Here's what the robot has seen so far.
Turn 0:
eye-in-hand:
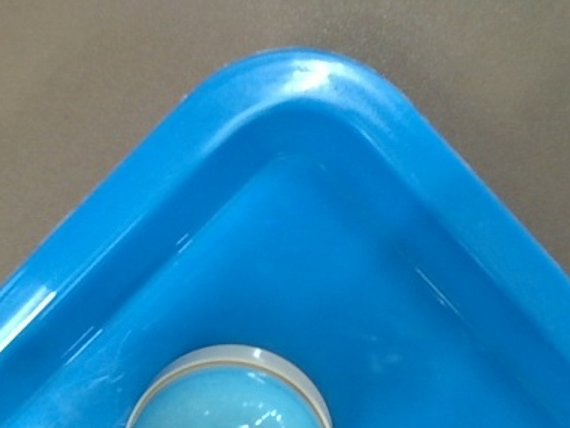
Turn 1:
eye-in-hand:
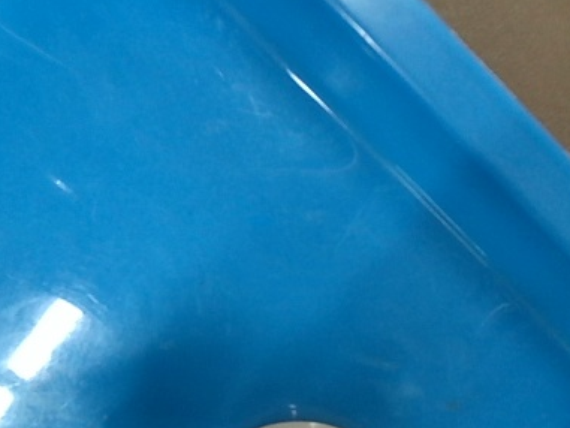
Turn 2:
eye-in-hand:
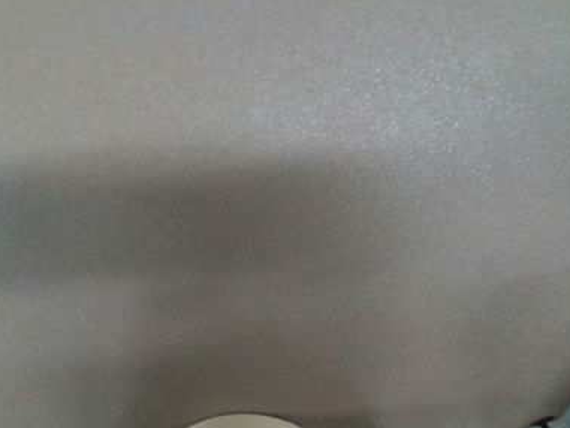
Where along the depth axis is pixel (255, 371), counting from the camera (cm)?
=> Approximately 14.5cm.
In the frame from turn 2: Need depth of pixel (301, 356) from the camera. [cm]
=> Approximately 14.5cm.
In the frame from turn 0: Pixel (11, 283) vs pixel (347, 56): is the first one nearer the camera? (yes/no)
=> Yes.
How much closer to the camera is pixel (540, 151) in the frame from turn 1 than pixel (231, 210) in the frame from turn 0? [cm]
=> 4.9cm.
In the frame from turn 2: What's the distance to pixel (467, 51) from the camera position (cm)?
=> Approximately 14.0cm.
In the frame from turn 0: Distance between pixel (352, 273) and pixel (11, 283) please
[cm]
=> Approximately 9.5cm.
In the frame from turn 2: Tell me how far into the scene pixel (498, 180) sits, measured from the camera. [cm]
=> Approximately 14.2cm.
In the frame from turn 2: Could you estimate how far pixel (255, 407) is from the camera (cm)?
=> Approximately 14.5cm.
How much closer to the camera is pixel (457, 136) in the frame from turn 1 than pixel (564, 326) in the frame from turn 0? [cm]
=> 2.1cm.
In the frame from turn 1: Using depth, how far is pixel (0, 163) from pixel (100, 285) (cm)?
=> Approximately 4.1cm.
